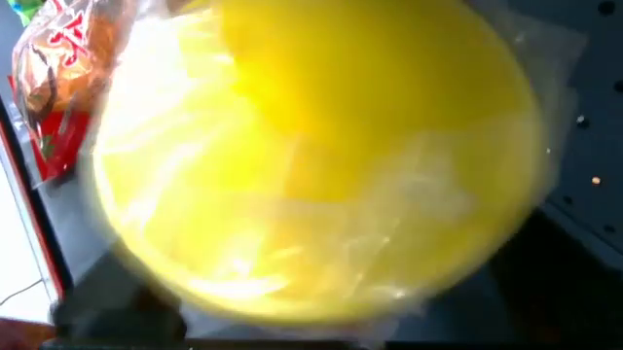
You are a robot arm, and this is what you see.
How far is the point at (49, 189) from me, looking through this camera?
28.3 centimeters.

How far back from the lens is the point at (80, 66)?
26.3 centimeters.

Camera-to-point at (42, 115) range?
27.3 centimeters.

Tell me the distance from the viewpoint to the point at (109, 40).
25.7 centimeters.

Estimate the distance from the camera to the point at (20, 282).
25.2 centimeters.

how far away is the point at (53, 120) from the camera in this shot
27.8 centimeters.

